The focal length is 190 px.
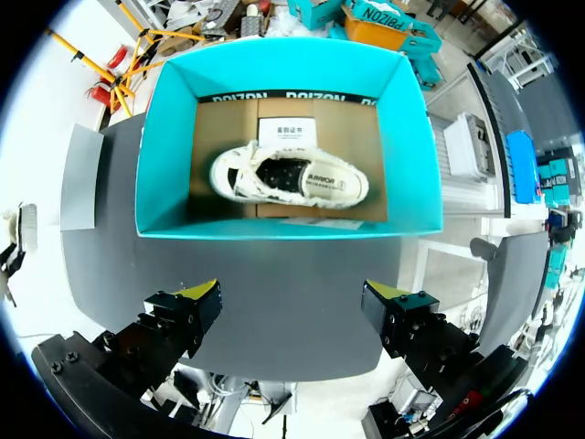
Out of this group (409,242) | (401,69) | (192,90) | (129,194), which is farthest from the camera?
(409,242)

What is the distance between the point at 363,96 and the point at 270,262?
1.233ft

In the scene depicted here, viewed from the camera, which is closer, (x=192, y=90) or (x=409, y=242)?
(x=192, y=90)

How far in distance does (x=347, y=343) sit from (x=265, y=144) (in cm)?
45.6

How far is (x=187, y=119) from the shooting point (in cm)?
30.3

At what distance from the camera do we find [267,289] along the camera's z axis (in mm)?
351

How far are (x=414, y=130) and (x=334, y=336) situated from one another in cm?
42.1

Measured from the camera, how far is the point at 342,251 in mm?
352

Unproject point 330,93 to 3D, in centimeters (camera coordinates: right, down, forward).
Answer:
(7.1, -24.1, 31.8)

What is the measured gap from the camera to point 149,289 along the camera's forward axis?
0.346 m

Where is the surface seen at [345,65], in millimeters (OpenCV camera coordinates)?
(87, -253, 240)

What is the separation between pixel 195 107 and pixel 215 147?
11.3cm

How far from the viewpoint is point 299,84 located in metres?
0.298

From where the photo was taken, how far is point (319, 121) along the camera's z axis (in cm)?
34.4

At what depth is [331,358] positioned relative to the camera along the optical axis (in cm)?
35.7

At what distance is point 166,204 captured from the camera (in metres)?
0.262

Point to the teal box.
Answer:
(283, 91)

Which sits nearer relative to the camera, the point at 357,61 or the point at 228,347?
the point at 357,61
